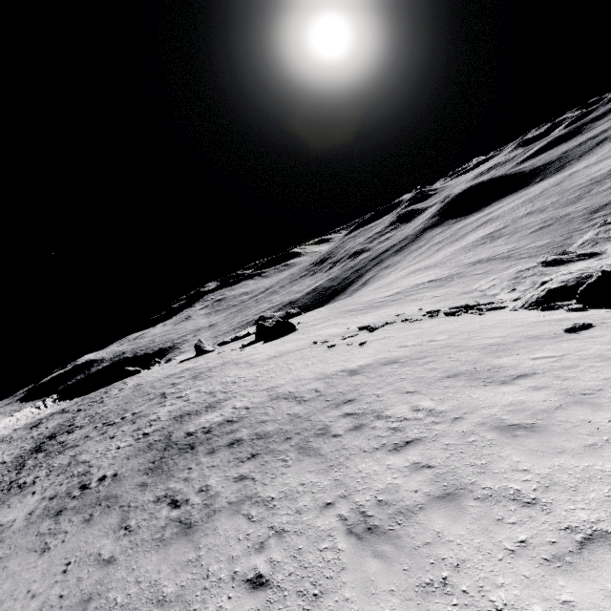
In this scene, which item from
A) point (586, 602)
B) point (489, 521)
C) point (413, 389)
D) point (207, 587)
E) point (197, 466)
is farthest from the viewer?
point (197, 466)

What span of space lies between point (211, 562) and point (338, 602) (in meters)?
3.63

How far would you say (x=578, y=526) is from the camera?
4488mm

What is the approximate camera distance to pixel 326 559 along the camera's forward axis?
5.84 m

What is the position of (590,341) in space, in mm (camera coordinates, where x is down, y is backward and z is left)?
(1197, -10211, -9525)

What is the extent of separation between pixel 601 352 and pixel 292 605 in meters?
10.4

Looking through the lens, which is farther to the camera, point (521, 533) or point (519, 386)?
point (519, 386)

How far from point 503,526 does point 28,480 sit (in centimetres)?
2911

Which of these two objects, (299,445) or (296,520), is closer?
(296,520)

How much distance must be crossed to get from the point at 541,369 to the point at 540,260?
91.6 ft

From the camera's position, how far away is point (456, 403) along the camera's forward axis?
9.23m

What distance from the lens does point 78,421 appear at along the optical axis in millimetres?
33344

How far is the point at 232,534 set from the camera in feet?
25.3

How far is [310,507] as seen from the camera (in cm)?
739

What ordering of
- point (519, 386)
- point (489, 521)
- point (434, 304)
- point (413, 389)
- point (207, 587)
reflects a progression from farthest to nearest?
point (434, 304), point (413, 389), point (519, 386), point (207, 587), point (489, 521)

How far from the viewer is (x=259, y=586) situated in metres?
5.94

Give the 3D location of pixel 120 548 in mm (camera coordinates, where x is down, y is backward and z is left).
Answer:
(7288, -9164, 5541)

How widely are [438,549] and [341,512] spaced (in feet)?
7.51

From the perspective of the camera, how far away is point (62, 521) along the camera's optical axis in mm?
12734

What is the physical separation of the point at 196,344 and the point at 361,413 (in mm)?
43073

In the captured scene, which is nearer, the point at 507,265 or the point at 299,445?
the point at 299,445

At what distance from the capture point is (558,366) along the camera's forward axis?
30.0ft

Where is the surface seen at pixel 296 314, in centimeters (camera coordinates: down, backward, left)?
(216, -7281, 216)
